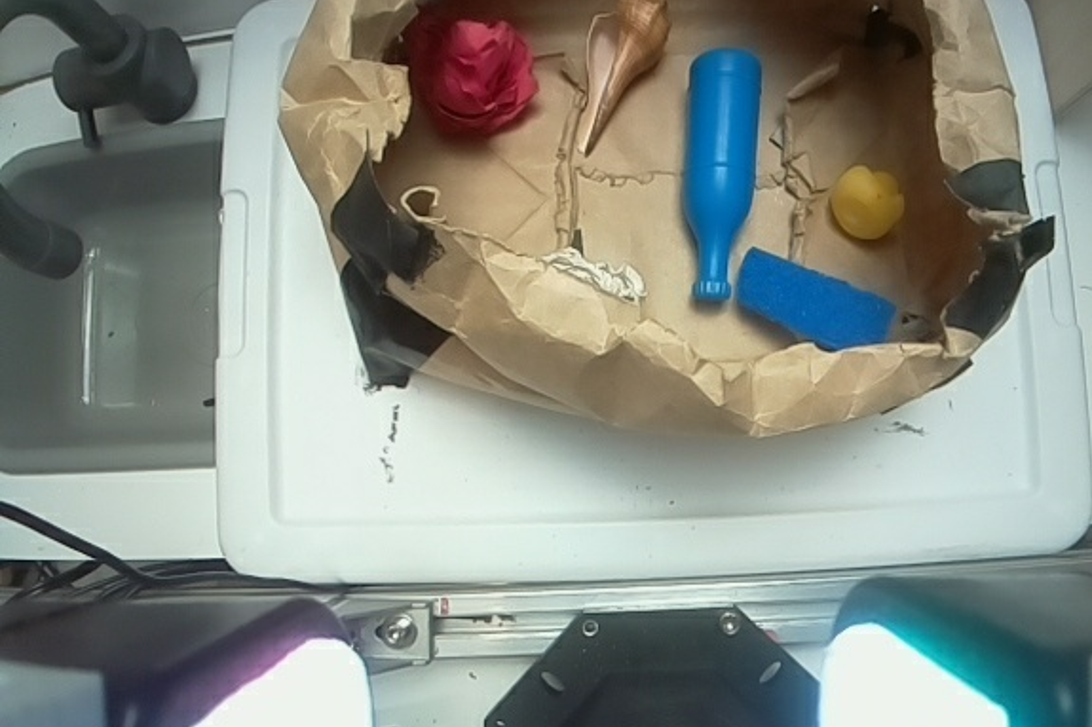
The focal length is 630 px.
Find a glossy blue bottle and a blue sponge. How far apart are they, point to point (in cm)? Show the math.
Glossy blue bottle: pixel (716, 167), depth ≈ 29.0 cm
Blue sponge: pixel (819, 300), depth ≈ 28.0 cm
Gap across the image ≈ 7.8 cm
Depth gap = 29.0 - 28.0 = 1.0 cm
Straight-line distance = √(gap across the image² + depth gap²) = √(7.8² + 1.0²) = 7.9 cm
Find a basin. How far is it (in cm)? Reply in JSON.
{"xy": [143, 312], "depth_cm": 32.9}
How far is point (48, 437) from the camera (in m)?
0.325
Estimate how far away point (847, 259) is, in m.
0.305
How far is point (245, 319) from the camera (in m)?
0.306
